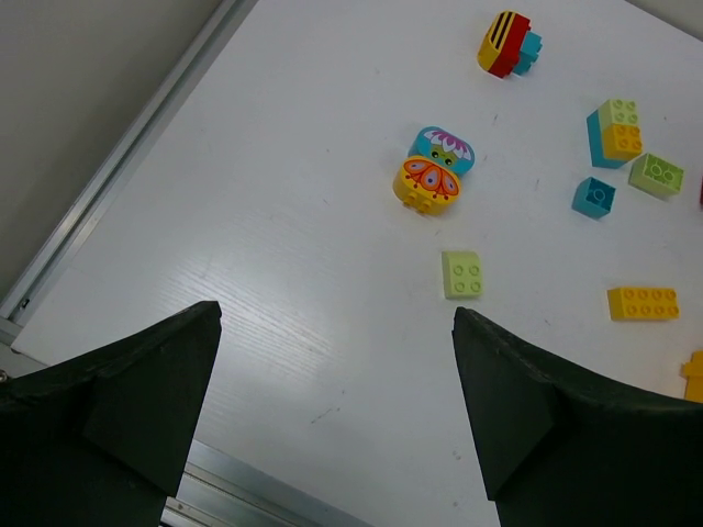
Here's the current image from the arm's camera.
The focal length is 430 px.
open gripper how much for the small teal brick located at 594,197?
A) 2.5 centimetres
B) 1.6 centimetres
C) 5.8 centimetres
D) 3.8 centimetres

D)

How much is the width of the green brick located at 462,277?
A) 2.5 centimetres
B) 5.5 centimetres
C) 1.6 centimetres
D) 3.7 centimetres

D)

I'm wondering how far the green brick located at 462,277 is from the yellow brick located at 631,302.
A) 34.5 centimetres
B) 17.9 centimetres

B)

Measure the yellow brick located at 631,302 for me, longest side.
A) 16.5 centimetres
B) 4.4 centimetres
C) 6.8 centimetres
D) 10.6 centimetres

C)

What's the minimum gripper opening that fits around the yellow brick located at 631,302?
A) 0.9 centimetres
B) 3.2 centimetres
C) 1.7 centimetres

B)

